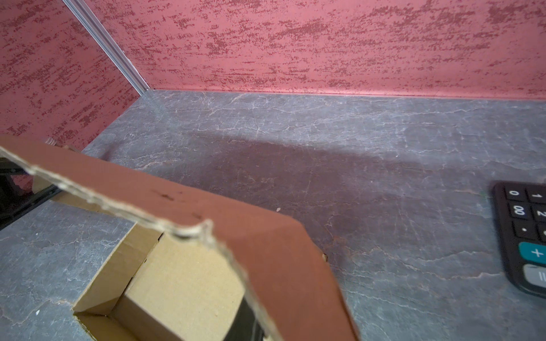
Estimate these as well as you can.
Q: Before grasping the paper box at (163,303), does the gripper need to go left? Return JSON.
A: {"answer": true}
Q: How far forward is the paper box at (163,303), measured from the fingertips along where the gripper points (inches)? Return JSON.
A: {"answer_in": 3.6}
